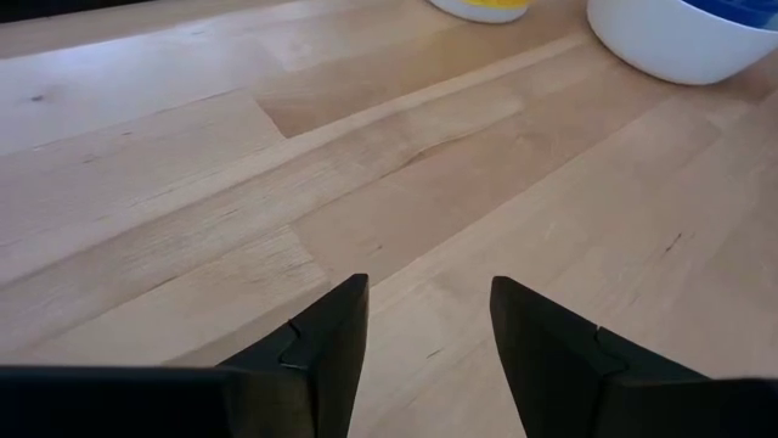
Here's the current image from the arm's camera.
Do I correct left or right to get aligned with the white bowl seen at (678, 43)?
Right

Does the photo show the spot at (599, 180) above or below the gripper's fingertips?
Above

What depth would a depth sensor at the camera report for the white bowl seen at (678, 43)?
0.287 metres

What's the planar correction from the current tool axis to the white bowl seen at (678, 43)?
Right: 0.200 metres, up: 0.082 metres

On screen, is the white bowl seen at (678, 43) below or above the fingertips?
Above

